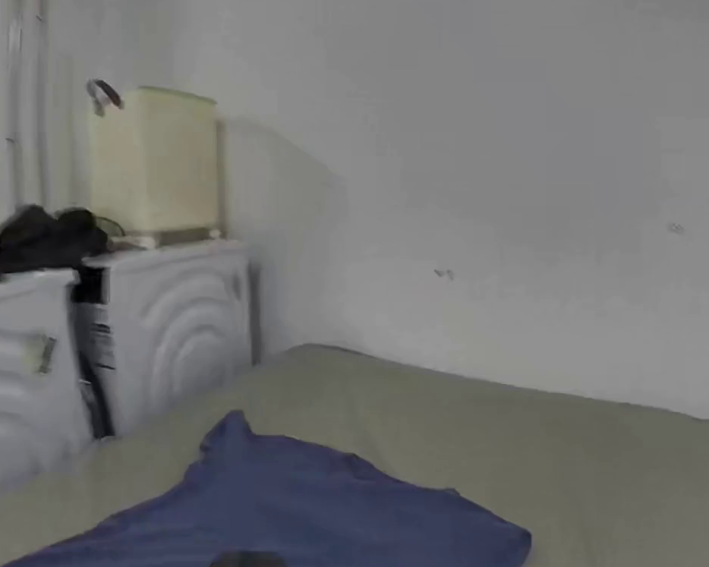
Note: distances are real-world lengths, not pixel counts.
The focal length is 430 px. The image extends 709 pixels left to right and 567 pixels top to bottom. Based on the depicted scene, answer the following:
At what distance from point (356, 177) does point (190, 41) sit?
0.890 meters

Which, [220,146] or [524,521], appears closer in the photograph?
[524,521]

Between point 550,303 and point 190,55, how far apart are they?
4.908 ft

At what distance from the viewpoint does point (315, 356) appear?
1.254 meters

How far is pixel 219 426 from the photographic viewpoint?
29.39 inches

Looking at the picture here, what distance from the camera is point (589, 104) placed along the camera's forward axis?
1.015 meters

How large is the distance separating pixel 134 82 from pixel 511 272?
5.326 ft

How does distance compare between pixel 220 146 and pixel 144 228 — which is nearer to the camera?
pixel 144 228

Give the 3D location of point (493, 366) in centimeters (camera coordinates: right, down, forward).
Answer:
(40.5, 21.9, 119.4)

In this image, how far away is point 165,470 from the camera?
604 mm

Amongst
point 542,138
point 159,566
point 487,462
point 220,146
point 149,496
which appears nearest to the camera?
point 159,566

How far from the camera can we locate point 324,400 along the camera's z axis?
930 mm

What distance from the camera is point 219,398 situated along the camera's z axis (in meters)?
0.904

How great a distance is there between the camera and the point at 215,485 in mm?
575

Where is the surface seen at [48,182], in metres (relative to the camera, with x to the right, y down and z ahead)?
(-1.185, -0.475, 1.418)

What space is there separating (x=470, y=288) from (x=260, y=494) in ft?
2.767

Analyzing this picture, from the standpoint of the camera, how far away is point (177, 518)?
0.488 m

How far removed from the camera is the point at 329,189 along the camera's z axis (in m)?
1.339

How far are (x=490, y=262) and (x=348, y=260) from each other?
0.428m

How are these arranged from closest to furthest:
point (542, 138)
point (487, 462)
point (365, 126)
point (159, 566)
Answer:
point (159, 566) < point (487, 462) < point (542, 138) < point (365, 126)

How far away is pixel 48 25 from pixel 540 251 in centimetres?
201.3

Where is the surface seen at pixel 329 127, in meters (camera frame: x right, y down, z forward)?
(-0.062, -0.488, 1.311)

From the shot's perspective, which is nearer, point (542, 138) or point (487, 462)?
point (487, 462)
